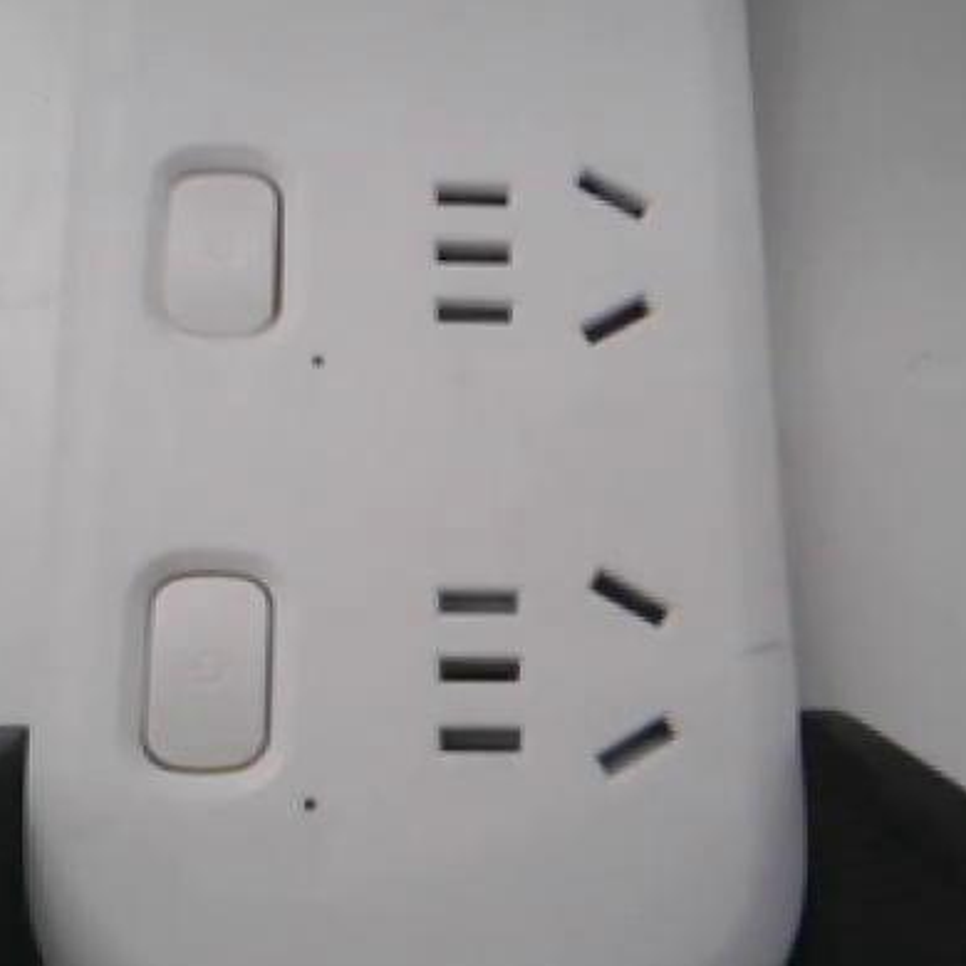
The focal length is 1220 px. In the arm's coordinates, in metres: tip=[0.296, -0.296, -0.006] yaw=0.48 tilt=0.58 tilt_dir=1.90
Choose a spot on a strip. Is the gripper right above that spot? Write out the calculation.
Strip: pixel (407, 912)
Going straight down, the gripper lands at: (418, 856)
Offset right in the picture ≈ -0.003 m
Offset up in the picture ≈ -0.004 m
Picture right, in the arm's axes = (cos(yaw), sin(yaw)) = (cos(0.48), sin(0.48)) = (0.887, 0.462)
Picture up, in the arm's axes = (-sin(yaw), cos(yaw)) = (-0.462, 0.887)
Move = offset right × picture right + offset up × picture up = -0.003 × (0.887, 0.462) + (-0.004) × (-0.462, 0.887) = (-0.001, -0.005) m
Target = tip + move = (0.296, -0.296) + (-0.001, -0.005) = (0.295, -0.301) m
Distance to move = √((-0.001)² + (-0.005)²) = 0.005 m
Lined up (within 0.02 m)? 0.005 < 0.02, so yes
